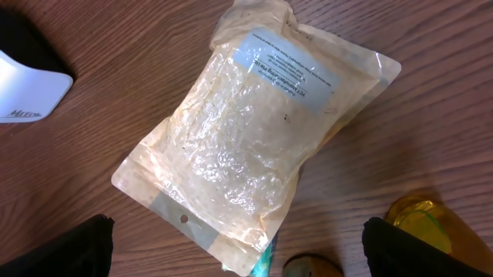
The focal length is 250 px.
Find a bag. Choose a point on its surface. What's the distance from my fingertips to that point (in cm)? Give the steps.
Where the fingertips would meet: at (243, 229), depth ≈ 9.5 cm
Bag: at (254, 131), depth ≈ 19.8 cm
Ahead = object depth − fingertip depth = 19.8 − 9.5 = 10.3 cm
Right of the fingertips ≈ 0.8 cm
Down from the fingertips ≈ -3.9 cm
Distance = √(ahead² + right² + down²) = √(10.3² + 0.8² + (-3.9)²) = 11.0 cm
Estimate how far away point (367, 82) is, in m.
0.194
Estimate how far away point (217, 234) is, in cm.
23.6
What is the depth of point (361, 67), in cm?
19.6
